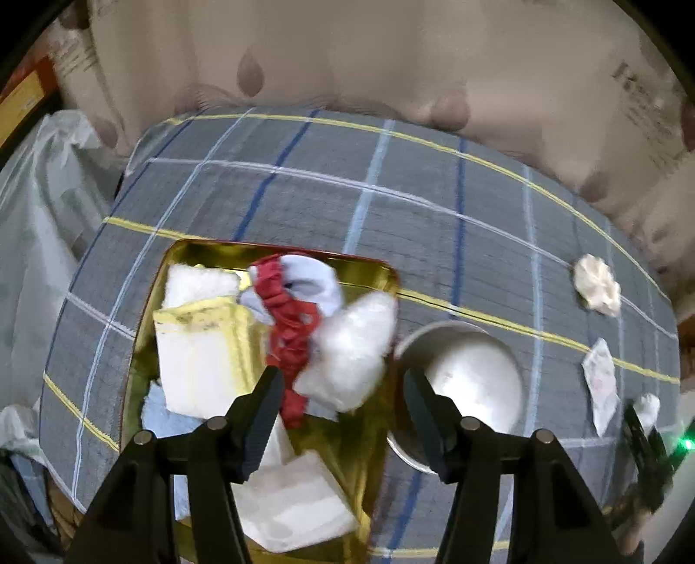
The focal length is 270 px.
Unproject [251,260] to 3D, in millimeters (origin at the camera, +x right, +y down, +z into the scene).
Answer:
(-65, -27, 179)

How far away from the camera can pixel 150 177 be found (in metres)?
0.26

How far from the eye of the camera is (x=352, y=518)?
0.12 m

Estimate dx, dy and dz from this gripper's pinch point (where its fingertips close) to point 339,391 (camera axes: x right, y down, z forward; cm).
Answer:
(-0.2, 1.6, 1.0)

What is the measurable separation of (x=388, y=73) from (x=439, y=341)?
31.6 centimetres

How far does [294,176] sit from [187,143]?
0.19 metres

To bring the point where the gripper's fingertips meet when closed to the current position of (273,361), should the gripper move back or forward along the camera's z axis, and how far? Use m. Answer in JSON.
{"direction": "forward", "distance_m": 0.036}

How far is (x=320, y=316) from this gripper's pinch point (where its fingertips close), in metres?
0.05

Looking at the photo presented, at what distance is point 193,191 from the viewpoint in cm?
24.8

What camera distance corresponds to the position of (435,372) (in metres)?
0.16

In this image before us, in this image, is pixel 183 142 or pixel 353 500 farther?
pixel 183 142

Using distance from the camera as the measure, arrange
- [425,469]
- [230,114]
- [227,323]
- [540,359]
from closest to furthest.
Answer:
[227,323] → [425,469] → [540,359] → [230,114]

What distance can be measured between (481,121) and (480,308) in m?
0.25

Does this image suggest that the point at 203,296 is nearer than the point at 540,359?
Yes

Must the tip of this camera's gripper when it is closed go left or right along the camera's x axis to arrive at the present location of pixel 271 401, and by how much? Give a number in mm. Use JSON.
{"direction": "left", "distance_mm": 28}

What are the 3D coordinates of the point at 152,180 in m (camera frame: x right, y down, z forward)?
(-0.246, -0.153, 0.254)

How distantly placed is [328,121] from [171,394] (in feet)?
1.14

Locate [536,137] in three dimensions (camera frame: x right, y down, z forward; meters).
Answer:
(0.267, -0.223, 0.244)

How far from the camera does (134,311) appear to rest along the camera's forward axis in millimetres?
195

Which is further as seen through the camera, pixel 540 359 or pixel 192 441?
pixel 540 359

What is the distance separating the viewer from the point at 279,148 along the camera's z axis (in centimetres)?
27.4

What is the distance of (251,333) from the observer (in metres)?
0.13

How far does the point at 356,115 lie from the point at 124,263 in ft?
1.12

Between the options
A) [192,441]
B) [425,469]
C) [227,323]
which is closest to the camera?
[192,441]

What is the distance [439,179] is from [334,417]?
0.27m

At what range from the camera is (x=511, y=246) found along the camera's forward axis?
248 mm

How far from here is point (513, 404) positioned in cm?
15.1
